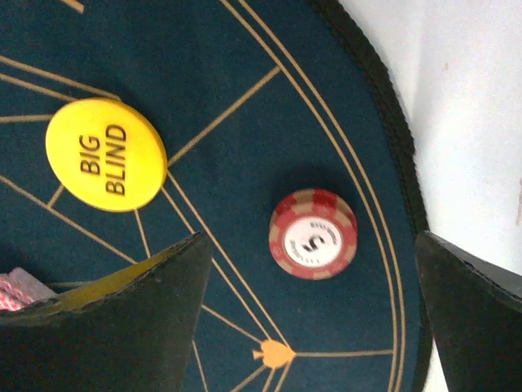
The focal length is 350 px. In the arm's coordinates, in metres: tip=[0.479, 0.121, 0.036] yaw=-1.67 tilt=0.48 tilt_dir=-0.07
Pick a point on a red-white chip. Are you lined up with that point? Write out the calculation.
Red-white chip: at (313, 226)
Going straight down, the gripper lands at: (311, 229)
Gap right in the picture ~ 0.001 m
Gap up in the picture ~ 0.001 m
Picture right, in the arm's axes = (cos(yaw), sin(yaw)) = (cos(-1.67), sin(-1.67)) = (-0.099, -0.995)
Picture up, in the arm's axes = (-sin(yaw), cos(yaw)) = (0.995, -0.099)
Move = gap right * picture right + gap up * picture up = 0.001 * (-0.099, -0.995) + 0.001 * (0.995, -0.099) = (0.001, -0.001) m
Goal = tip + move = (0.479, 0.121) + (0.001, -0.001) = (0.480, 0.120) m
Distance to move = sqrt(0.001**2 + (-0.001)**2) = 0.001 m
Lined up (within 0.02 m)? 0.001 < 0.02, so yes
